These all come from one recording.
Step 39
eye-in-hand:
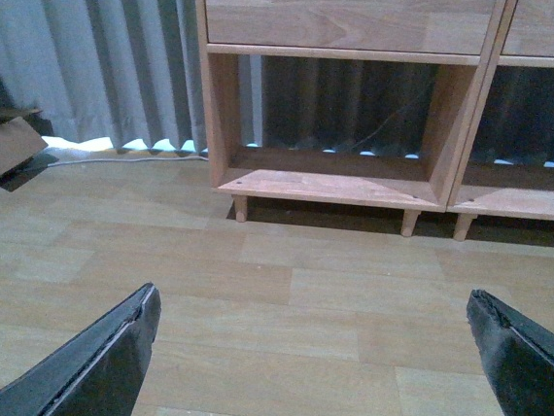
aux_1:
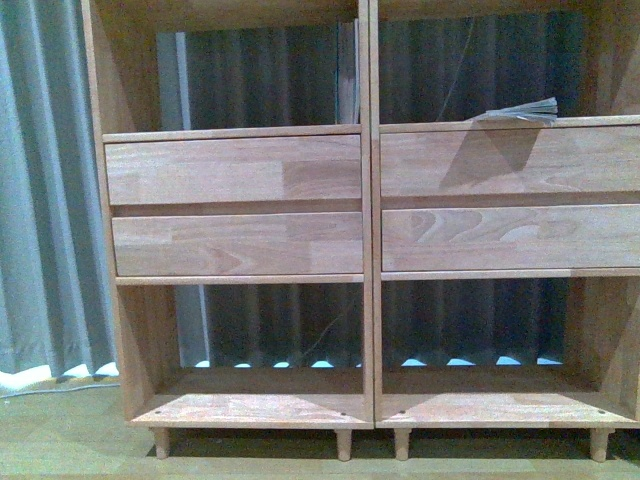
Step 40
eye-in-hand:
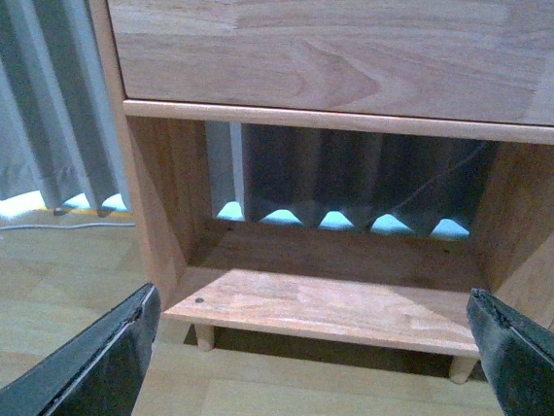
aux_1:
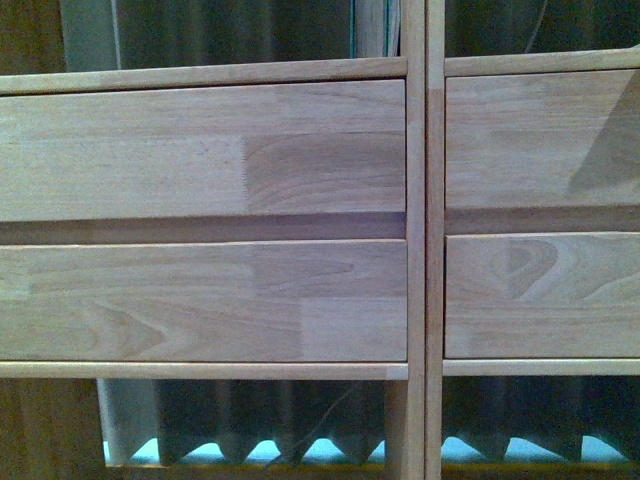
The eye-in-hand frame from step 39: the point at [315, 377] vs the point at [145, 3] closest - The point at [315, 377]
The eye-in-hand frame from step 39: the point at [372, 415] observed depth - 24.4 inches
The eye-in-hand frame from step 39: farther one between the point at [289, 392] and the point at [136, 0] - The point at [136, 0]
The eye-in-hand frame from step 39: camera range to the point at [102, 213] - 43.3 inches
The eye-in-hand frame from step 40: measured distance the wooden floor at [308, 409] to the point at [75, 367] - 25.6 inches
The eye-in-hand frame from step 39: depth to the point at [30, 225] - 41.0 inches
